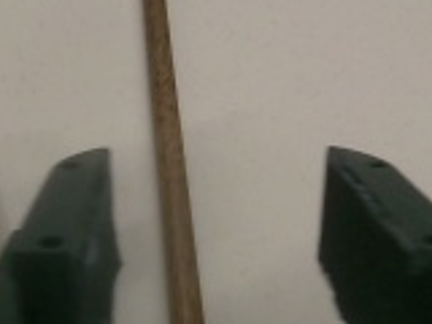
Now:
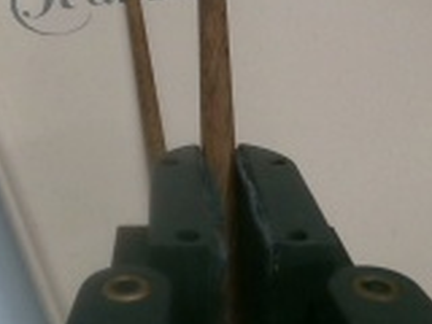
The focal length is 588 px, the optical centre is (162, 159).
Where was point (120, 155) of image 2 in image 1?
[116, 99]
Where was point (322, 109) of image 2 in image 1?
[378, 55]
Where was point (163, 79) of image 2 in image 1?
[178, 5]
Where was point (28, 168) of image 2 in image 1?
out of view
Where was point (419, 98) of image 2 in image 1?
out of view
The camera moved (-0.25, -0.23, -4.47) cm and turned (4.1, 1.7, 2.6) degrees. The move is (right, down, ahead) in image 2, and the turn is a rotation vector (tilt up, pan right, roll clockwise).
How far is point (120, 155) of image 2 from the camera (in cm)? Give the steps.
Match in image 1: (116, 99)
Lens distortion: small
With the camera's turn undone = (116, 99) rotated by (-4.1, -1.7, -2.6) degrees = (97, 144)
Parallax in x = 97 - 120 = -23 px
Pixels from centre = 97 - 162 = -65 px
Depth = (focal length * move right - pixels from centre * move ahead) / parallax = (588 * (-0.25) - (-65) * (-4.47)) / (-23) = (-147 - 290.55) / (-23) = -437.55 / (-23) = 19.0 cm
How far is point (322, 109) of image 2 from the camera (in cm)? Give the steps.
Match in image 1: (378, 55)
Lens distortion: small
With the camera's turn undone = (378, 55) rotated by (-4.1, -1.7, -2.6) degrees = (352, 90)
Parallax in x = 352 - 322 = 30 px
Pixels from centre = 352 - 162 = 190 px
Depth = (focal length * move right - pixels from centre * move ahead) / parallax = (588 * (-0.25) - 190 * (-4.47)) / 30 = (-147 - (-849.3)) / 30 = 702.3 / 30 = 23.4 cm
